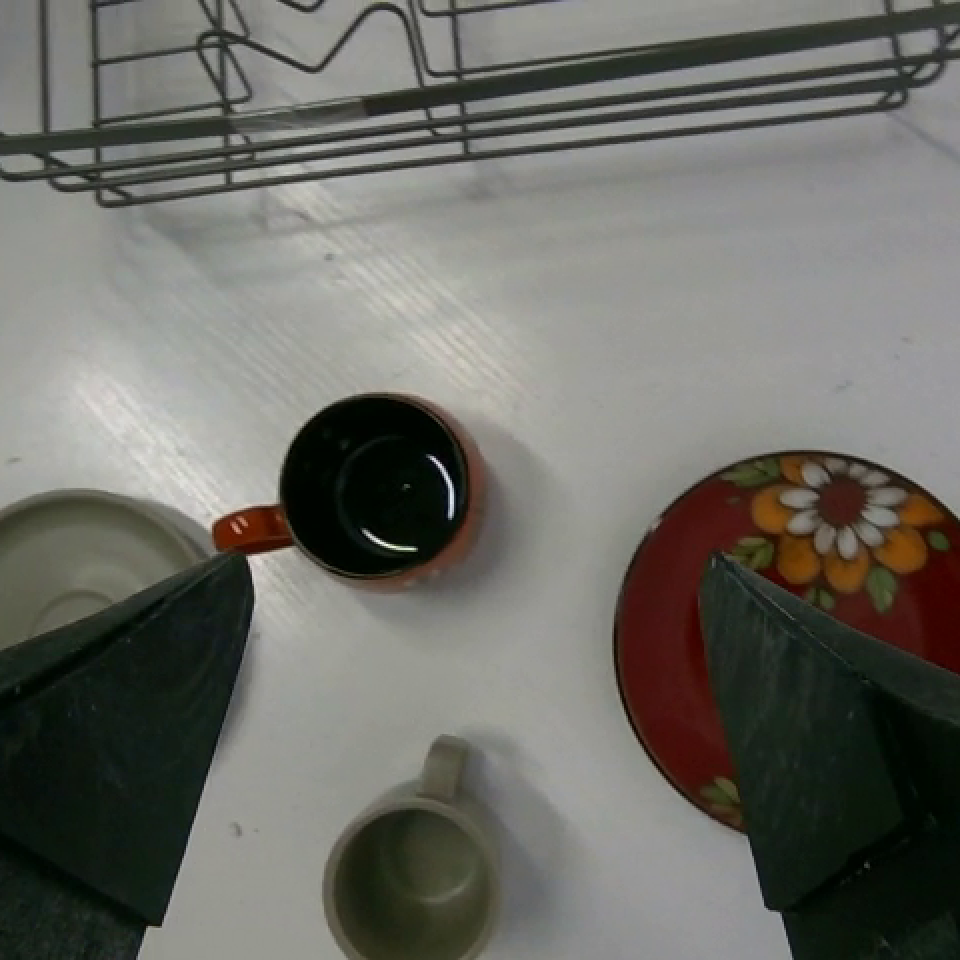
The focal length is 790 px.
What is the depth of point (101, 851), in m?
0.095
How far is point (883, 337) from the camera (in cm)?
34.9
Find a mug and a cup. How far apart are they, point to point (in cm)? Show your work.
Mug: at (379, 475), depth: about 34.3 cm
Cup: at (411, 875), depth: about 33.4 cm
Offset in the image plane: about 17.1 cm
Depth offset = 34.3 - 33.4 = 0.9 cm
Distance = sqrt(offset in the image plane^2 + depth offset^2) = sqrt(17.1^2 + 0.9^2) = 17.1 cm
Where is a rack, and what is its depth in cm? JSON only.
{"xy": [121, 101], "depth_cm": 38.7}
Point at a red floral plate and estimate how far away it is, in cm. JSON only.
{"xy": [837, 529], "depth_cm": 33.5}
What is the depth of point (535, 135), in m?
0.369
